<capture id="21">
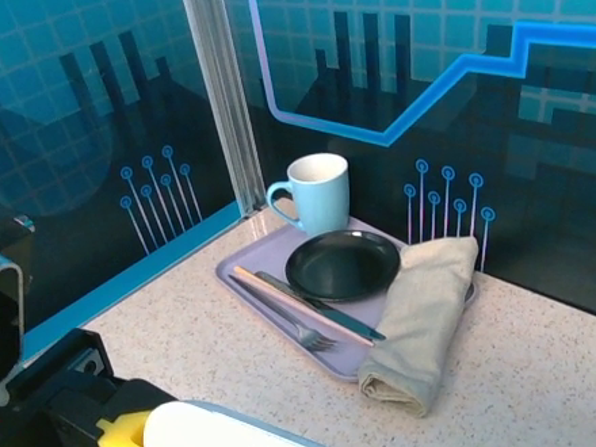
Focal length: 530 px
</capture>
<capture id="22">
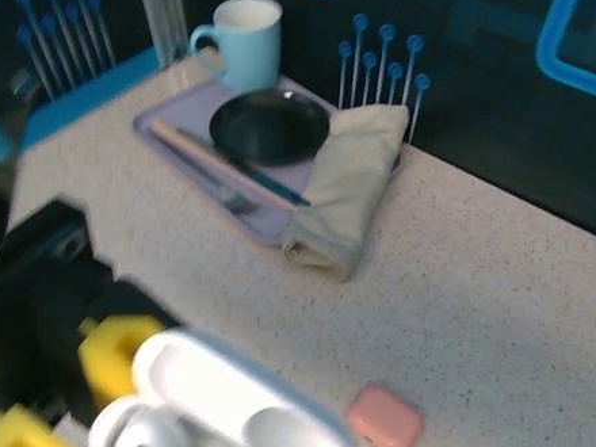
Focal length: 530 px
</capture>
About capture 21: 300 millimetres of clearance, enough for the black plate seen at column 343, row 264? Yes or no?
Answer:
yes
